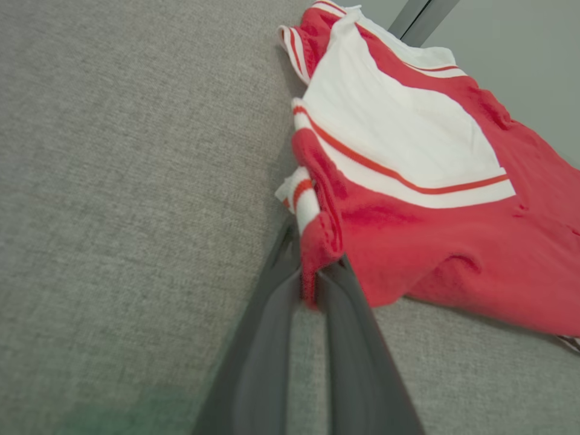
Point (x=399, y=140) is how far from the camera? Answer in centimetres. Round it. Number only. 16
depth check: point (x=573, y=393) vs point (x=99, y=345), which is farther point (x=573, y=393)
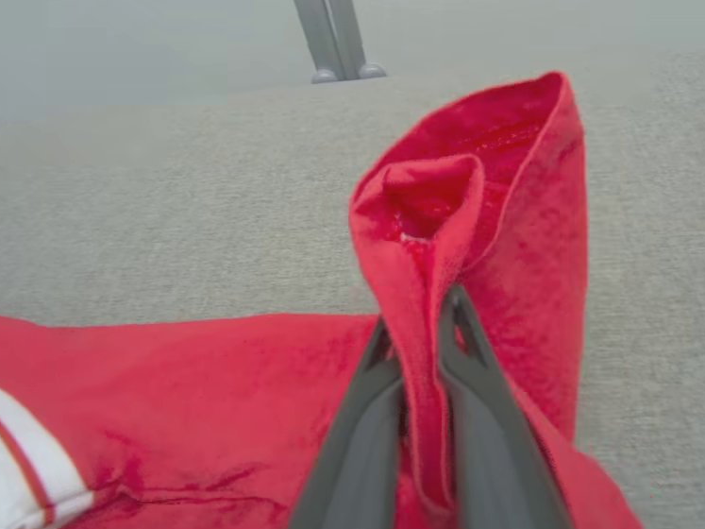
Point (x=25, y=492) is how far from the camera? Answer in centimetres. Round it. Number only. 17
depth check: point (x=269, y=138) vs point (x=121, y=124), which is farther point (x=121, y=124)
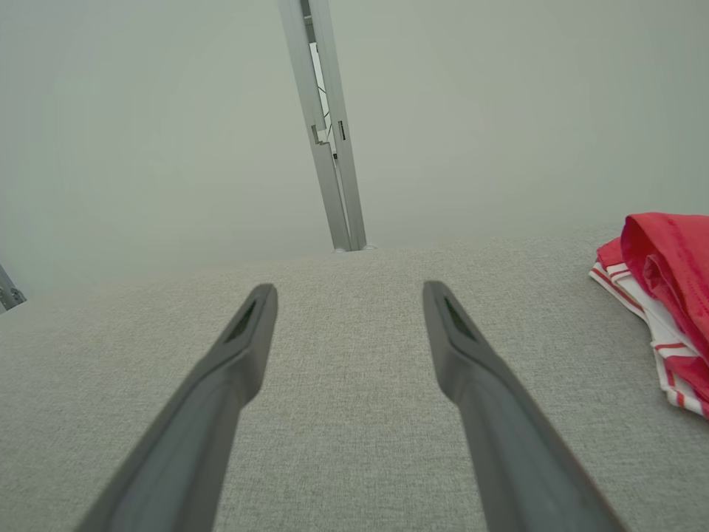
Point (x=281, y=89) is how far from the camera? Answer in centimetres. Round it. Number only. 67
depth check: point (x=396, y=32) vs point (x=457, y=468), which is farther point (x=396, y=32)
